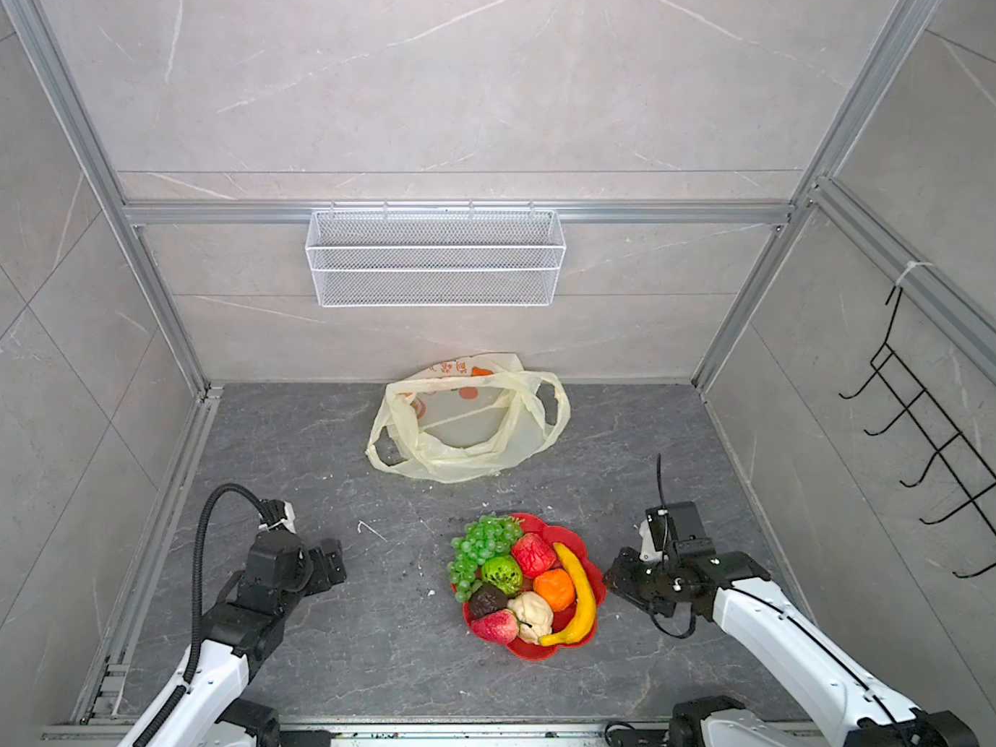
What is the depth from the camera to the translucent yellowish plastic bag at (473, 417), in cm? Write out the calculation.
Opposite edges: (379, 417), (567, 417)
True size ≈ 37.7 cm
Size in pixels = 567 - 379 = 188 px
Focal length ≈ 530 px
Depth = focal length * true size / size in pixels = 530 * 37.7 / 188 = 106.3 cm
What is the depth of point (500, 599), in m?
0.845
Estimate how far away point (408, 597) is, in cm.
90.7
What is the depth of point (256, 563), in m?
0.630
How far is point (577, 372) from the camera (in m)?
1.260
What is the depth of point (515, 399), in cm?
109.0
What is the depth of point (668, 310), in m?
1.122
